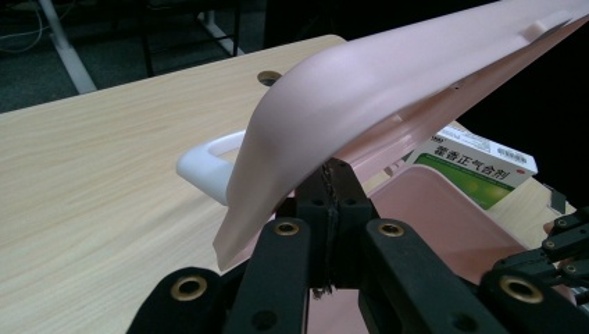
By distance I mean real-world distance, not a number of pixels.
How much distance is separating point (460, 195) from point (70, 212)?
39.4cm

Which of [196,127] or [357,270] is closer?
[357,270]

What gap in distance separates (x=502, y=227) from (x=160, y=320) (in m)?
0.282

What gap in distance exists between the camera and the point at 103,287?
0.926 feet

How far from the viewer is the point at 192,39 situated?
1672mm

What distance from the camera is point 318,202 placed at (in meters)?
0.086

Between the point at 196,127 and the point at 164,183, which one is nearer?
the point at 164,183

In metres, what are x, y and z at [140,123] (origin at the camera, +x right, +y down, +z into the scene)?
(-0.212, -0.060, 0.418)

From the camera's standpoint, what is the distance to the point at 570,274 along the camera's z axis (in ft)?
0.725

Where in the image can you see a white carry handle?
[206, 160]

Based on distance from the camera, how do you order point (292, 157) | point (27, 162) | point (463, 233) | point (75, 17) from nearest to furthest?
point (292, 157)
point (463, 233)
point (27, 162)
point (75, 17)

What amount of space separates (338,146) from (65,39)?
178.3 centimetres

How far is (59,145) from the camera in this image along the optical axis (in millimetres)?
371

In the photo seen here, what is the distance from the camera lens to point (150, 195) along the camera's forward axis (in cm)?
35.1

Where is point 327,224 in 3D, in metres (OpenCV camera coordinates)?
(0.009, 0.016, 0.083)

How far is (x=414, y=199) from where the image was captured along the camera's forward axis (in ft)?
1.001

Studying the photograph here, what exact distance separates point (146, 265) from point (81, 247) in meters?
0.069

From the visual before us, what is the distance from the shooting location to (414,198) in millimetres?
304
